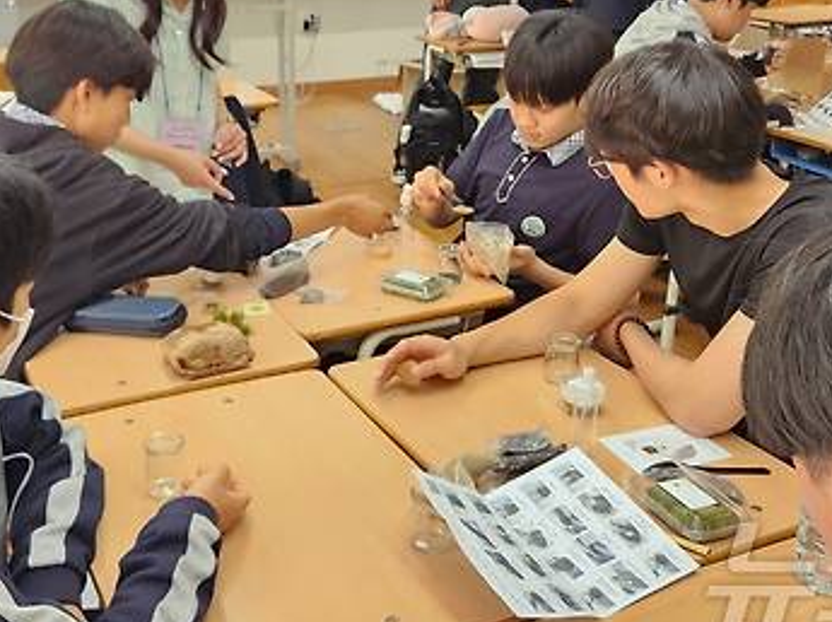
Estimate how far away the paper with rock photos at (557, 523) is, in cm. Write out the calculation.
Endpoints: (416, 474), (697, 568)
True span ~ 37.3 cm
Apparent span = sqrt((697 - 416)**2 + (568 - 474)**2) = 296 px
Focal length ~ 1040 px
Depth = focal length * true span / apparent span = 1040 * 37.3 / 296 = 131.1 cm
